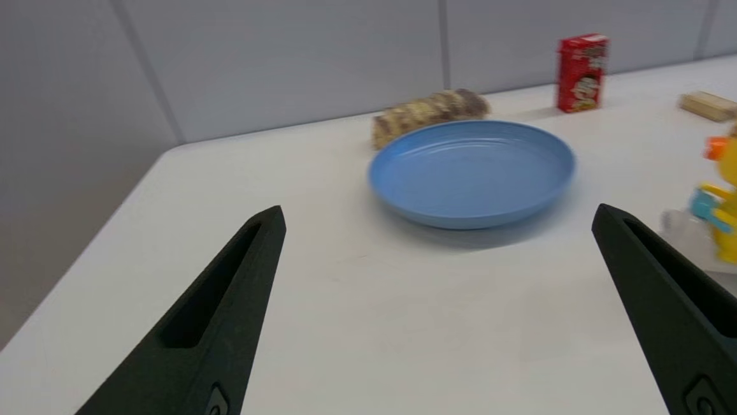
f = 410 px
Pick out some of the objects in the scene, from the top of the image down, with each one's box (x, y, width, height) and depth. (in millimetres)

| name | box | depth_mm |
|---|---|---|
| brown patterned roll | [373, 89, 117, 61] | 507 |
| blue plate | [369, 120, 206, 109] | 419 |

